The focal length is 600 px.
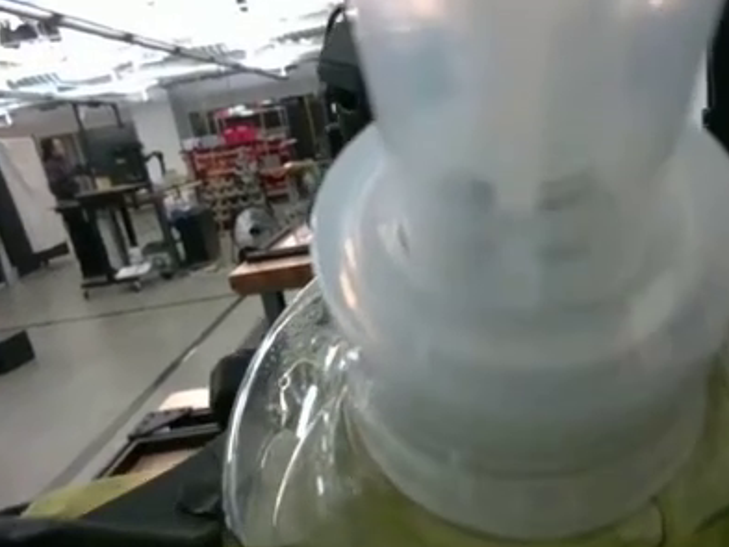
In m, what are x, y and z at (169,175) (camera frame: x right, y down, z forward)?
(-1.748, -0.890, 5.787)

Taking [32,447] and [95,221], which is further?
[95,221]

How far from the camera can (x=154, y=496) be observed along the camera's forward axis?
0.07 meters

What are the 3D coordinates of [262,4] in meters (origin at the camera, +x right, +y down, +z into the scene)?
(-0.840, -2.273, 5.323)

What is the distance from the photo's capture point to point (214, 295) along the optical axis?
5.03 m

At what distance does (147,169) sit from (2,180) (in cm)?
110.9

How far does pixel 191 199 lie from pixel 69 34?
5.248 feet

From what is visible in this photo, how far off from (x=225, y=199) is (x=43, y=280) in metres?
1.86

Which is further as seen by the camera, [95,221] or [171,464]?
[95,221]

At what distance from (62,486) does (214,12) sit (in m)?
4.09

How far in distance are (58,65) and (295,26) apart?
1.98 metres

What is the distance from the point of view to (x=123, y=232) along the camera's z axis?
577.2cm

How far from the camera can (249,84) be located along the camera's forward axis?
5.70m

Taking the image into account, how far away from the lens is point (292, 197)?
5.86 meters

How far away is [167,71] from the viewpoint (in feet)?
18.27

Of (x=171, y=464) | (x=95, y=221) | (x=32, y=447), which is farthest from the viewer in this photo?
(x=95, y=221)

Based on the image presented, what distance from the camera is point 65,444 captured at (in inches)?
117.63

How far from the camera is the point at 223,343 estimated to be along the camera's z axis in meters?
3.86

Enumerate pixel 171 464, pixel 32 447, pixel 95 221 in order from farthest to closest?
pixel 95 221
pixel 32 447
pixel 171 464

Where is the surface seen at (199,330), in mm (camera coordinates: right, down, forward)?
(-1096, 392, 4213)

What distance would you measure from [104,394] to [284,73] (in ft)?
11.11

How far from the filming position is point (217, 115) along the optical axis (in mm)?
5707
